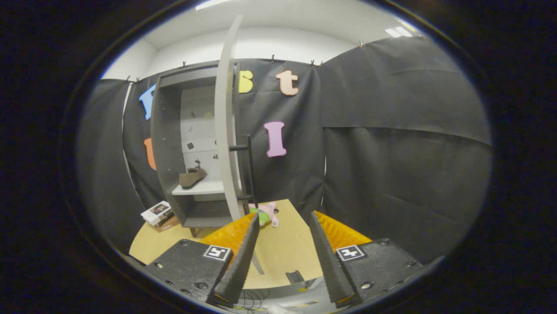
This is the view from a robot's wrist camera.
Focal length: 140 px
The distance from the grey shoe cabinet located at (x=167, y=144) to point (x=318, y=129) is 119.4 centimetres.
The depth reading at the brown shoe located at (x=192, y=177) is 59.7 centimetres.
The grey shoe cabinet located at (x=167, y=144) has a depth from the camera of 54.4 centimetres.
